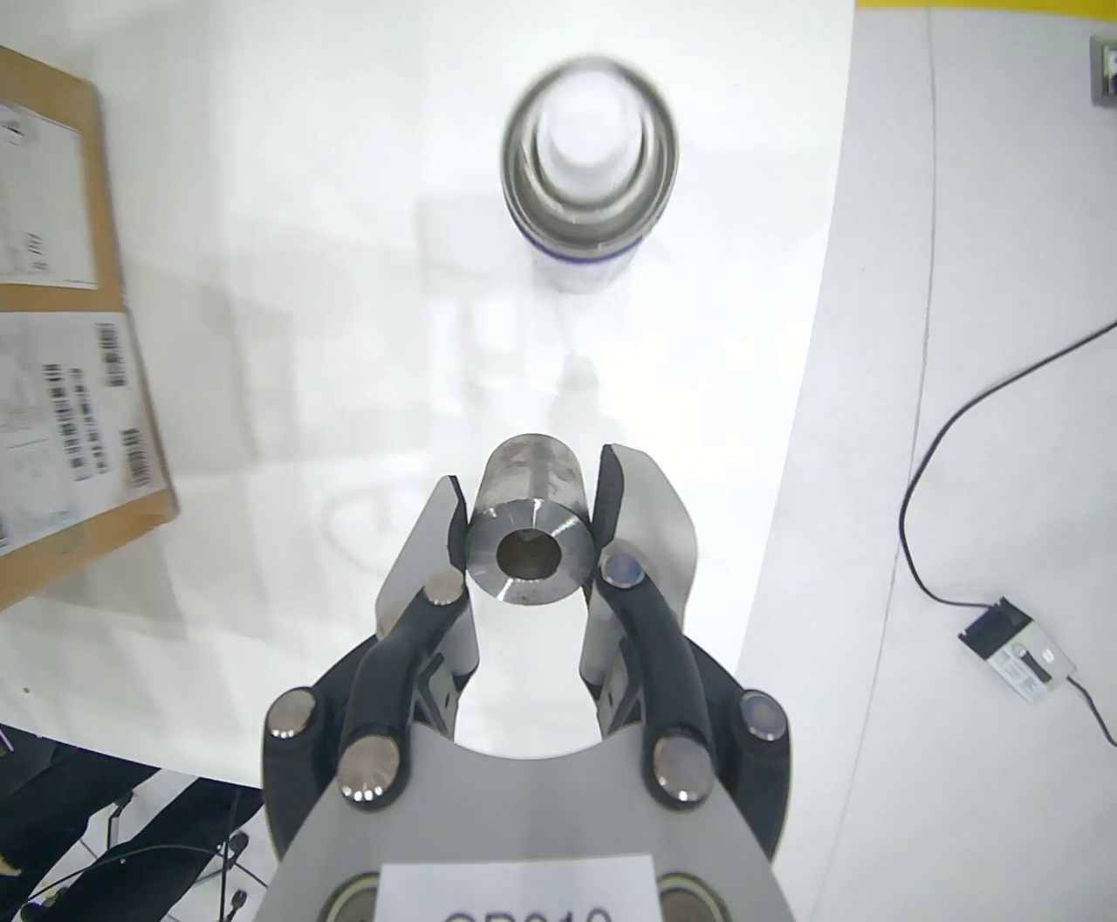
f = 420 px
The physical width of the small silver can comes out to 0.042 m.
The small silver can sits 0.099 m from the camera.
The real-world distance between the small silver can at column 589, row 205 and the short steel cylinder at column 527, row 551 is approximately 0.088 m.
